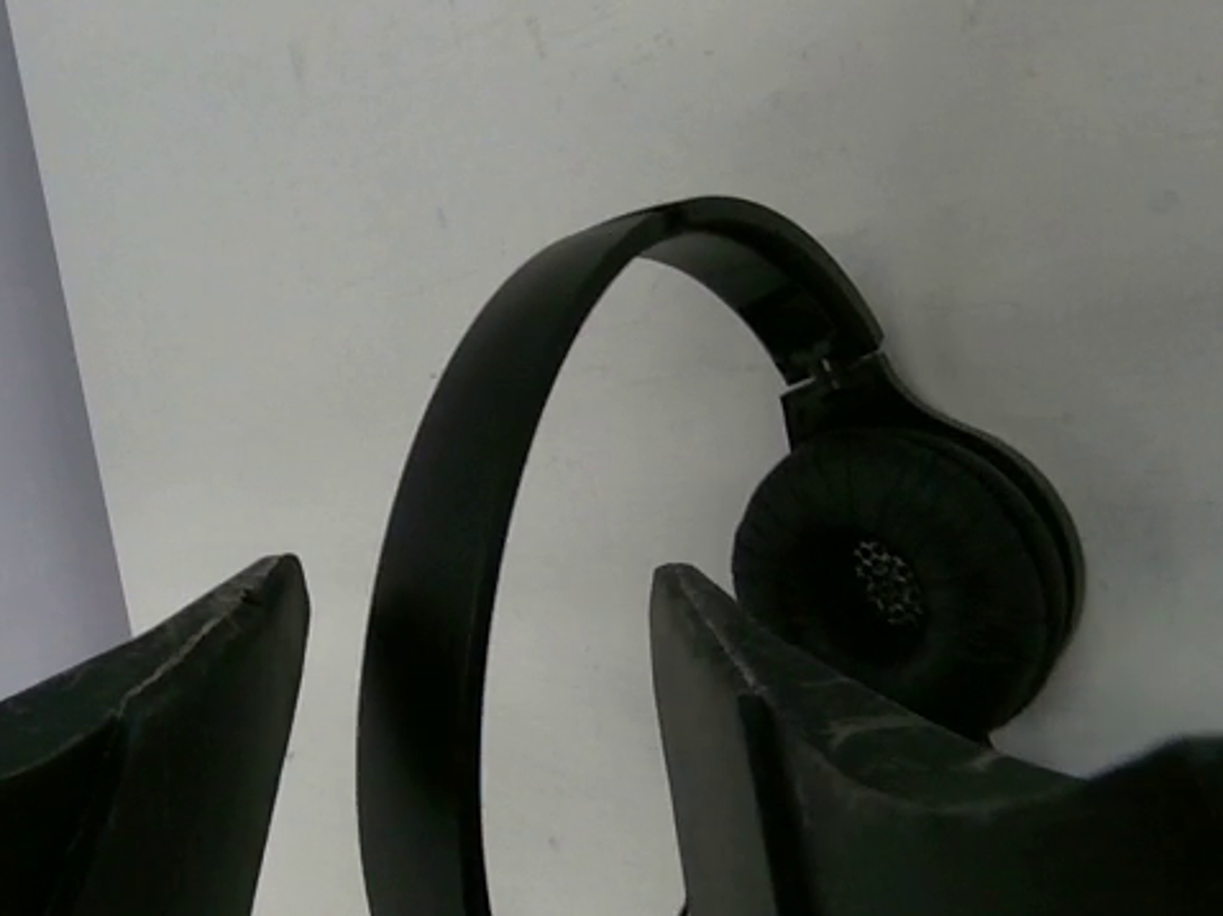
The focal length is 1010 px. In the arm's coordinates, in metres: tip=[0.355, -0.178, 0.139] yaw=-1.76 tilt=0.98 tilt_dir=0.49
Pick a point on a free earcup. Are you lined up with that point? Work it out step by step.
Free earcup: at (891, 551)
Where the gripper would land, going straight down: (474, 583)
Offset right in the image ≈ 0.024 m
Offset up in the image ≈ -0.009 m (as if seen from straight overhead; perspective puts the point's pixel above the landing spot)
Image right, in the arm's axes = (cos(yaw), sin(yaw)) = (cos(-1.76), sin(-1.76)) = (-0.188, -0.982)
Image up, in the arm's axes = (-sin(yaw), cos(yaw)) = (0.982, -0.188)
Move = offset right × image right + offset up × image up = 0.024 × (-0.188, -0.982) + (-0.009) × (0.982, -0.188) = (-0.013, -0.022) m
Target = tip + move = (0.355, -0.178) + (-0.013, -0.022) = (0.342, -0.200) m
Distance to move = √((-0.013)² + (-0.022)²) = 0.026 m
Lined up (within 0.02 m)? 0.026 ≥ 0.02, so no
